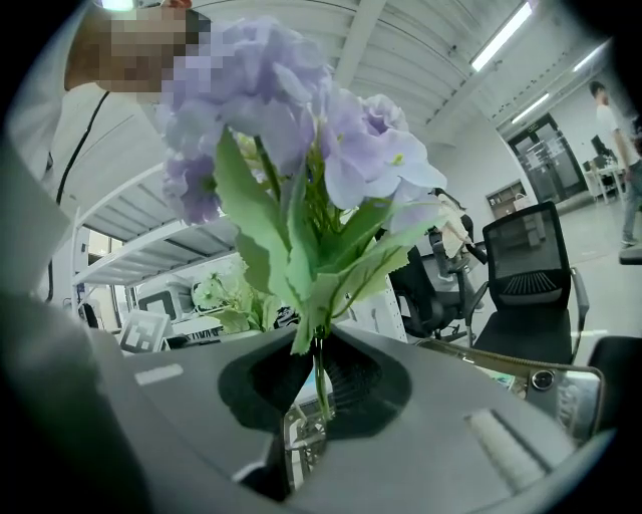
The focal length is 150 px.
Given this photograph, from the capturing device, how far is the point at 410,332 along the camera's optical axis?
3.016 feet

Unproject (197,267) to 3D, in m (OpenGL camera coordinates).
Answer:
(-0.615, -0.073, -0.616)

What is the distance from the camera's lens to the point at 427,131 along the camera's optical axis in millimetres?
1759

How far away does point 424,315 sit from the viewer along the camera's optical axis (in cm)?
81.8

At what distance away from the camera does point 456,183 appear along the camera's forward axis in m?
2.27

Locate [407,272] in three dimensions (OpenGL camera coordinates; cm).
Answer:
(52.6, -12.5, -87.2)

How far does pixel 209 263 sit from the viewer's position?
2.039 feet

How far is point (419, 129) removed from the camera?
171.8cm

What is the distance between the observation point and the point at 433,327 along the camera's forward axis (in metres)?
0.78

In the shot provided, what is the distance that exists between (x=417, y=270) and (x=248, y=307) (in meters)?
0.94

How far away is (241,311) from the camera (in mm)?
193

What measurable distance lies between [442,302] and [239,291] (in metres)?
1.10

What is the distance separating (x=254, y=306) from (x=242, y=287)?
1.39 inches

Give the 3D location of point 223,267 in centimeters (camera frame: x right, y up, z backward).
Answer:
(-45.8, -6.9, -62.2)

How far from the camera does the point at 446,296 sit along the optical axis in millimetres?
847
